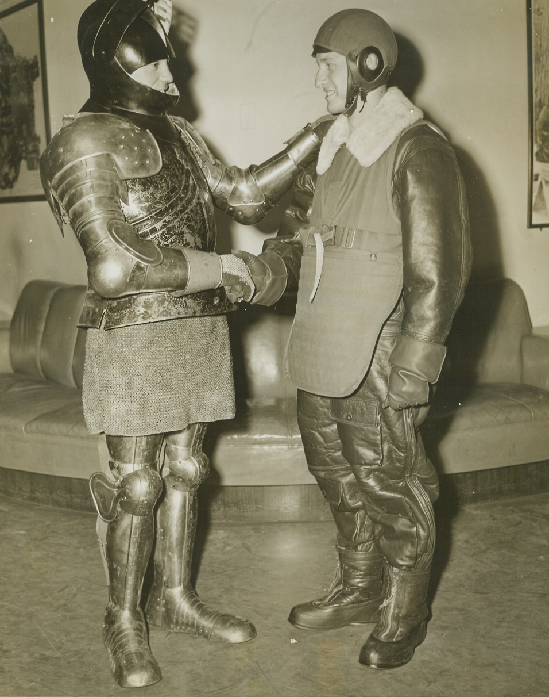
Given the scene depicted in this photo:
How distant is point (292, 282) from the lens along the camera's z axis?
7.69 ft

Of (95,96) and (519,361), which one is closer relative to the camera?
(95,96)

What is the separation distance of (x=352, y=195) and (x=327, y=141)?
25 cm

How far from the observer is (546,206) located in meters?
4.22

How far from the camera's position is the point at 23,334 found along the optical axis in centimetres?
427

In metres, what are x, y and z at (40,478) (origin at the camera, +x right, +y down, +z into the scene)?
(-1.12, 0.62, 3.58)

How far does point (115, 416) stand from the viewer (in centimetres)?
207

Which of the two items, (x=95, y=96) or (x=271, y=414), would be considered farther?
(x=271, y=414)

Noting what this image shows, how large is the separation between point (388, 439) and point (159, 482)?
667mm

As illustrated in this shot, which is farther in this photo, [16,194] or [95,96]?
[16,194]

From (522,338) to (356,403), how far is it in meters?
2.10

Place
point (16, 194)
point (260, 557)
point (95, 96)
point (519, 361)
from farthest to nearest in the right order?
point (16, 194) → point (519, 361) → point (260, 557) → point (95, 96)

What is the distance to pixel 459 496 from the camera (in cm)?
344

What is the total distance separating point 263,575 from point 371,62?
1834 millimetres

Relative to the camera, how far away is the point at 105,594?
268 cm

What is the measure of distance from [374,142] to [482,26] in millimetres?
2437

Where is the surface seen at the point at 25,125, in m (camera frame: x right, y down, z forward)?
(-1.48, -1.32, 4.43)

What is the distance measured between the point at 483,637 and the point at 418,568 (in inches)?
15.4

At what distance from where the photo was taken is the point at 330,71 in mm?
2031

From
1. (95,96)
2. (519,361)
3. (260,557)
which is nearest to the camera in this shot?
(95,96)

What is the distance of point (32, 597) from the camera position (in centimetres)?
265

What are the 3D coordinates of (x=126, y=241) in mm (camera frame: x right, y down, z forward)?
(-365, -263, 1841)

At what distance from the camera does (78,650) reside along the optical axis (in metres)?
2.29
